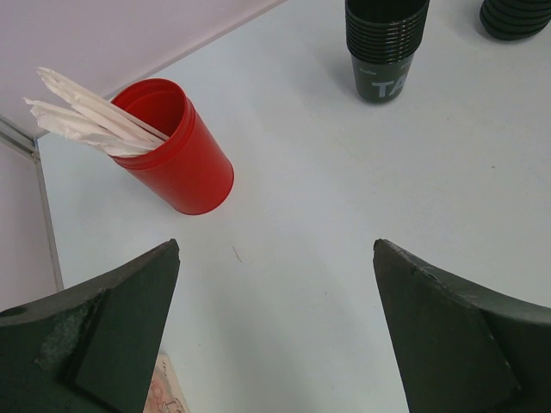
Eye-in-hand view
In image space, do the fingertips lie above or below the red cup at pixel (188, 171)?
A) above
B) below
B) below

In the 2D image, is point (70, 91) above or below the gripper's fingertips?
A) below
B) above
B) above

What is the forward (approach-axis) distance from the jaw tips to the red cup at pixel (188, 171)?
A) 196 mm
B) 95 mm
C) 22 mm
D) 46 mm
A) 196 mm

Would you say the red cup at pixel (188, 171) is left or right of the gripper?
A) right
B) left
B) left

